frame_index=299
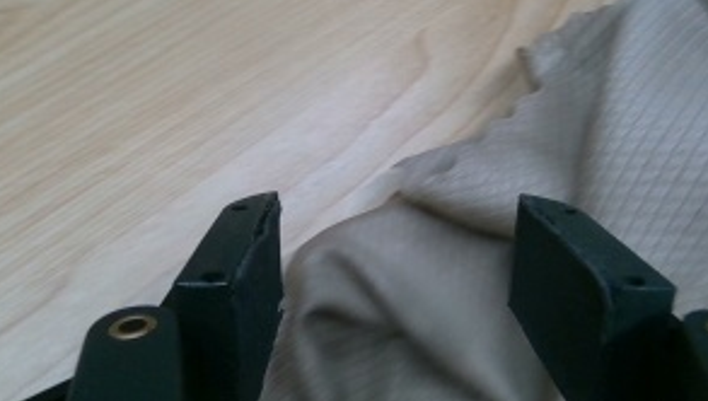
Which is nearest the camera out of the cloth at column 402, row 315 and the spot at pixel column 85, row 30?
the cloth at column 402, row 315

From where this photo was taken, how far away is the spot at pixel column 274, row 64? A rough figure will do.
17 centimeters

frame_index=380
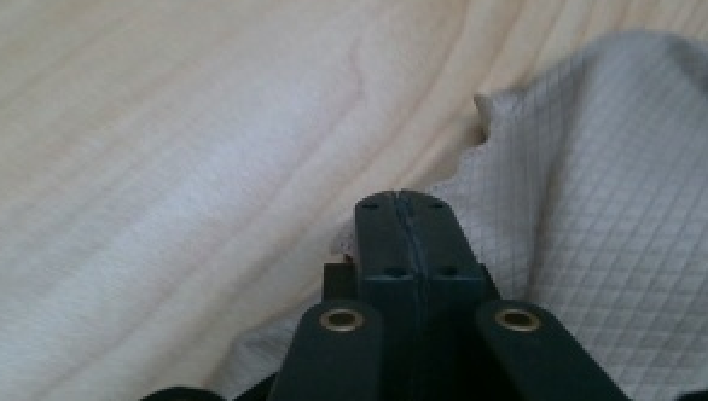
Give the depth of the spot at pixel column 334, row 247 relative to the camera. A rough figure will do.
13 centimeters

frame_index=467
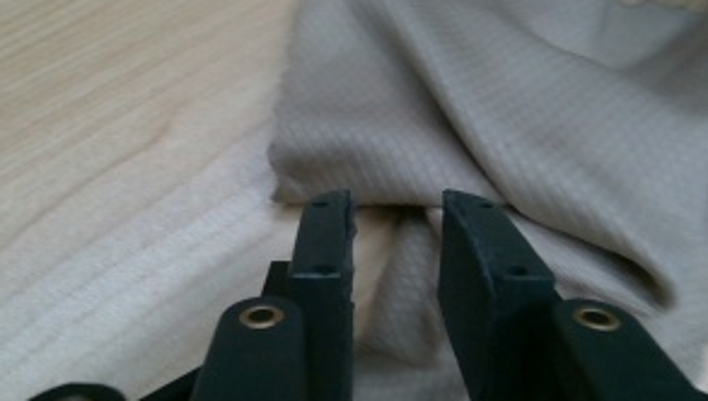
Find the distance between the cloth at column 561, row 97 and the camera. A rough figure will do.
13 centimeters

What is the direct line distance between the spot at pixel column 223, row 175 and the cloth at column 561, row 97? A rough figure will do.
9 centimeters

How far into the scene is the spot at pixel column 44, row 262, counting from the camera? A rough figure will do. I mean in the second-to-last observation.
12 centimeters

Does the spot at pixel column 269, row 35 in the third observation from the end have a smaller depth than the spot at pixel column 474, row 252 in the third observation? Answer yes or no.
no

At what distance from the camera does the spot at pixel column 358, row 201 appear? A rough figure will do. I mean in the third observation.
13 centimeters

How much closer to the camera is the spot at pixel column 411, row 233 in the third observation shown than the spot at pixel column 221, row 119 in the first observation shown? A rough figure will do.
3 centimeters

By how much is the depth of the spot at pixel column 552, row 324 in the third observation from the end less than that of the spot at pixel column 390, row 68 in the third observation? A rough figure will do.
6 centimeters

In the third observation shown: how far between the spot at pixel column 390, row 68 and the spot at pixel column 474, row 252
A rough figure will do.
7 centimeters

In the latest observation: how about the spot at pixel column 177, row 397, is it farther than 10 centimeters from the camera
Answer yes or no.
no

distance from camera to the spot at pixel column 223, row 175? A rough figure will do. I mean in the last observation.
14 centimeters

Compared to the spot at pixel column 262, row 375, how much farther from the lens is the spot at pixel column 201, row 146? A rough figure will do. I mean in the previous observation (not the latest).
3 centimeters

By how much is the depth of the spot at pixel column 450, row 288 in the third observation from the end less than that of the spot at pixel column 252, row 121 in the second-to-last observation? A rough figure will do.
3 centimeters

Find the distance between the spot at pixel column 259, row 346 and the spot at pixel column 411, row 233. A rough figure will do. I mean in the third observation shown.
7 centimeters

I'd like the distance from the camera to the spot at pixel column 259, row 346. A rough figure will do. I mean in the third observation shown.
6 centimeters

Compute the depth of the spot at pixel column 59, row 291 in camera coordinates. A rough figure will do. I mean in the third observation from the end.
13 centimeters

